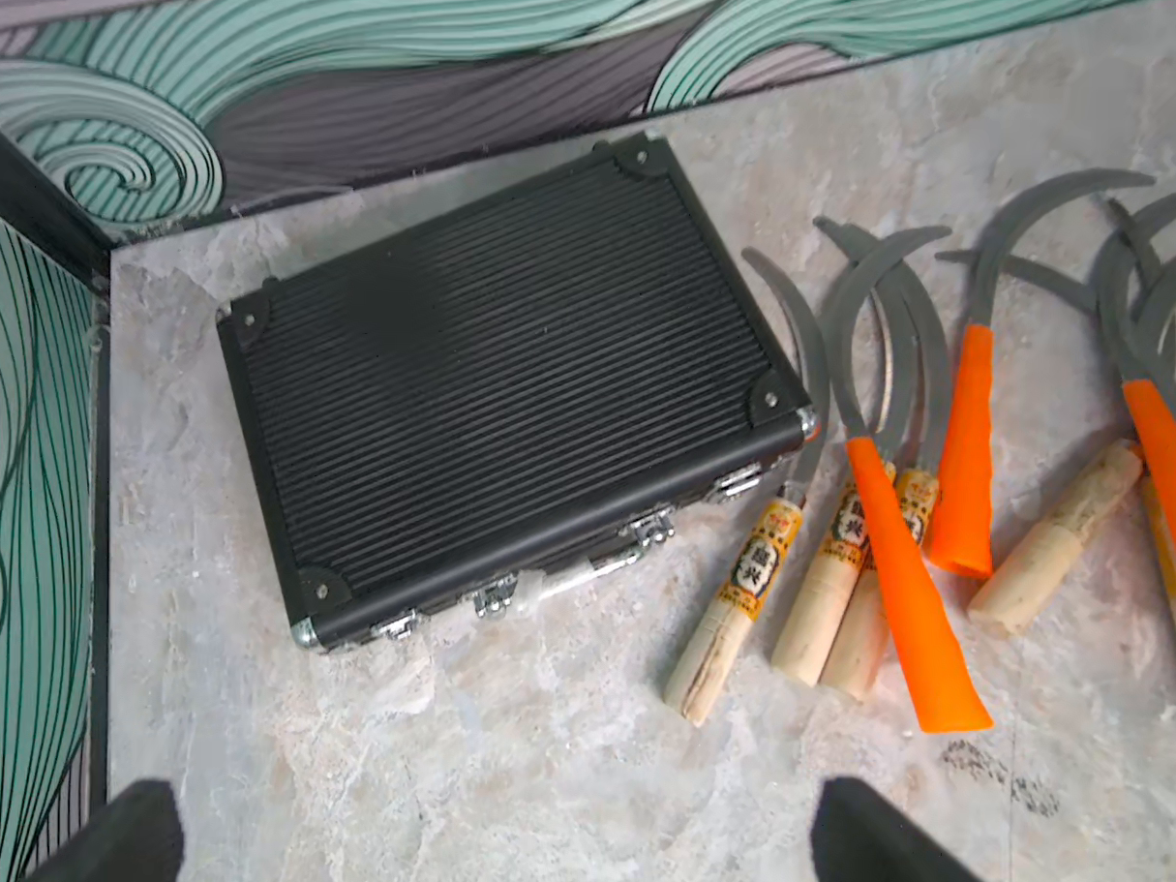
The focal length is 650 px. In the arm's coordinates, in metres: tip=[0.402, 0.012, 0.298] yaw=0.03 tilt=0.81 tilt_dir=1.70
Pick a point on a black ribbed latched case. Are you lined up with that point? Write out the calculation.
Black ribbed latched case: at (520, 375)
Spot straight below the gripper: (549, 710)
Offset right in the picture ≈ -0.008 m
Offset up in the picture ≈ 0.166 m
Picture right, in the arm's axes = (cos(yaw), sin(yaw)) = (cos(0.03), sin(0.03)) = (1.000, 0.030)
Picture up, in the arm's axes = (-sin(yaw), cos(yaw)) = (-0.030, 1.000)
Move = offset right × picture right + offset up × picture up = -0.008 × (1.000, 0.030) + 0.166 × (-0.030, 1.000) = (-0.013, 0.166) m
Goal = tip + move = (0.402, 0.012) + (-0.013, 0.166) = (0.389, 0.178) m
Length of the move = √((-0.013)² + 0.166²) = 0.167 m
Lined up (within 0.02 m)? 0.167 ≥ 0.02, so no
